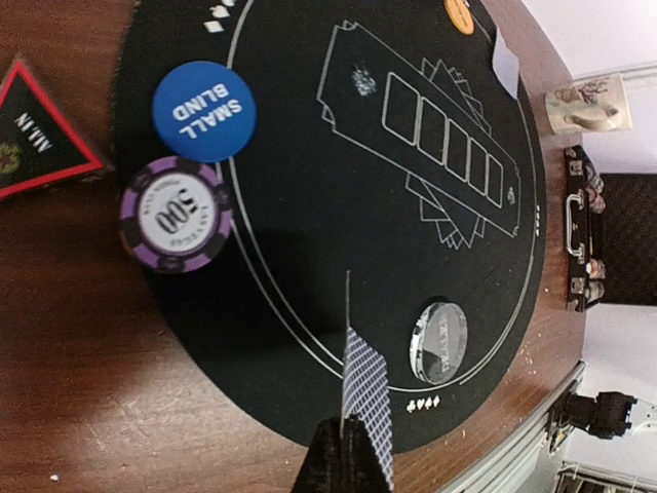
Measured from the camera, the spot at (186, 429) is 134 millimetres away.
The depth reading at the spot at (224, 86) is 138 millimetres.
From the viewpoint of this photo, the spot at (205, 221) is 113 millimetres away.
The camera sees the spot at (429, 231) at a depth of 237 millimetres.
